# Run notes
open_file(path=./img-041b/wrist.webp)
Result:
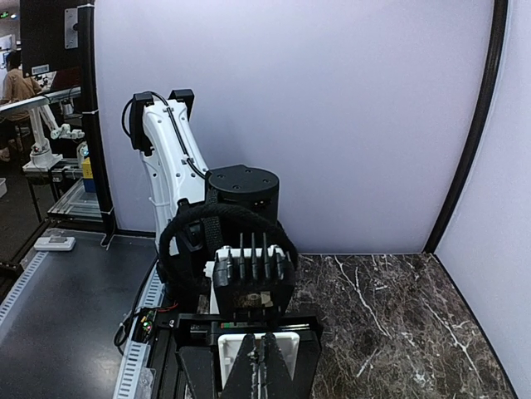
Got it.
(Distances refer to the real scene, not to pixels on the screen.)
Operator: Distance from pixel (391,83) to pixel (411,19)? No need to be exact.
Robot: 7 inches
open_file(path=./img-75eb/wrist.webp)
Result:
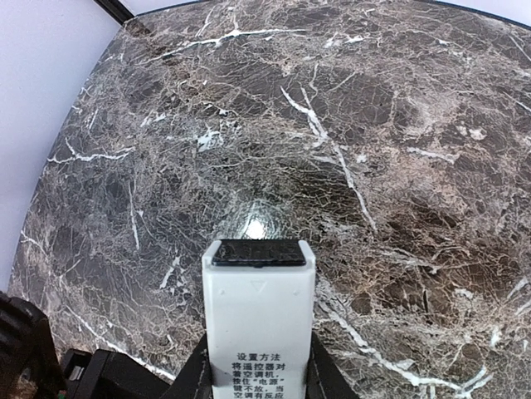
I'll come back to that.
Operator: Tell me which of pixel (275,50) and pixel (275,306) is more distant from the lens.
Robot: pixel (275,50)
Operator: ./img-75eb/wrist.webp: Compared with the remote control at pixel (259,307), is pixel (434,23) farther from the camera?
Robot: yes
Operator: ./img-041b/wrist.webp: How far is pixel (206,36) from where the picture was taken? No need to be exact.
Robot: 21 inches
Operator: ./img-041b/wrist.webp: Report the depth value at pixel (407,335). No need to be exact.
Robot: 21 inches
